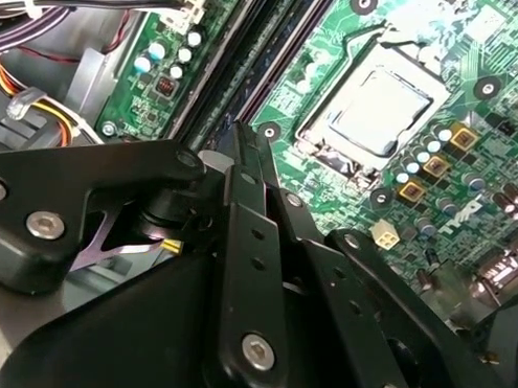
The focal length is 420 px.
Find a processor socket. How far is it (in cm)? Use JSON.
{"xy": [385, 98], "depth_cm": 19.9}
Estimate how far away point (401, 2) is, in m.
0.182
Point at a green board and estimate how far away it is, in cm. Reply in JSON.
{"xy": [482, 36], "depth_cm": 18.6}
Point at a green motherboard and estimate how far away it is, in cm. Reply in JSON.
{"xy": [404, 121], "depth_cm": 20.4}
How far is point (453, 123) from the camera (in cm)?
20.9
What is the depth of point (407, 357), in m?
0.094
